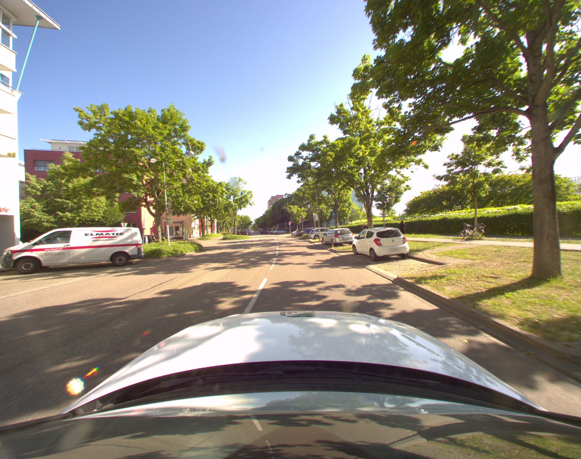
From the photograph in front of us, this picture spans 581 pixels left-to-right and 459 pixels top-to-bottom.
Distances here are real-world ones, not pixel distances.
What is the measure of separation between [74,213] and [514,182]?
51.6m

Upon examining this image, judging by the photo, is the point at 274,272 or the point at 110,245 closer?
the point at 274,272

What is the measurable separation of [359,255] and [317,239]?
15.1 metres

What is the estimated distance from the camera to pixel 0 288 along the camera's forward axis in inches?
267

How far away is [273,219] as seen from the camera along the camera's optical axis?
7979 centimetres

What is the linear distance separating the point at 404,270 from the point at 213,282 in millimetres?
6325

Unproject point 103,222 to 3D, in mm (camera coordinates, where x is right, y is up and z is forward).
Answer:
(-27841, 834, 31620)

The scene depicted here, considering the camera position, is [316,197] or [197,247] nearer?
[197,247]

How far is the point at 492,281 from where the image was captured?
5.16 m

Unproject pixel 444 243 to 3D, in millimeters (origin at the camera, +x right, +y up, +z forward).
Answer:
(8512, -853, 12370)

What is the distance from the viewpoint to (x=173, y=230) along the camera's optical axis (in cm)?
4461

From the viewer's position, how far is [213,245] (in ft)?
78.6

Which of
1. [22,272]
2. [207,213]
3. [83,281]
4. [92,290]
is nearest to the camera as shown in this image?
[92,290]

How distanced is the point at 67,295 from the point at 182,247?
32.9ft

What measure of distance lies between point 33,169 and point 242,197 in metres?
32.8

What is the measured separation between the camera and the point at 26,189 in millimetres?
19586

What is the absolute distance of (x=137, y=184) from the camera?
44.4 feet

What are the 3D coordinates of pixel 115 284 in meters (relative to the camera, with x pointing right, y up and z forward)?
(-5.71, -1.77, 6.93)

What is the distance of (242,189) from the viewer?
37.2m

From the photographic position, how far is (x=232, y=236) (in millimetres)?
37037

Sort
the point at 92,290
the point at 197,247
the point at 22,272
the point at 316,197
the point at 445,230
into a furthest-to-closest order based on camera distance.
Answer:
the point at 316,197
the point at 445,230
the point at 197,247
the point at 22,272
the point at 92,290

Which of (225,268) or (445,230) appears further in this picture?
(445,230)

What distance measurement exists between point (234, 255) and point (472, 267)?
11450 mm
